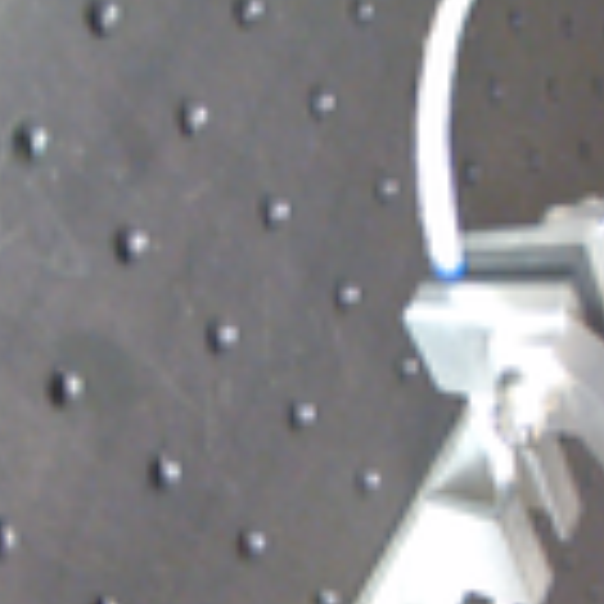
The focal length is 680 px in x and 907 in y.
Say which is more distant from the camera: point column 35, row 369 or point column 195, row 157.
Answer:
Point column 195, row 157.
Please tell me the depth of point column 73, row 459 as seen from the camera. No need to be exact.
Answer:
12 centimetres.
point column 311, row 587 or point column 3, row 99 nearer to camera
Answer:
Point column 3, row 99.
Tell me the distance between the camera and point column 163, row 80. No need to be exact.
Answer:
14 centimetres.
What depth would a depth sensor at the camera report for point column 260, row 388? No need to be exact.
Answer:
15 centimetres.
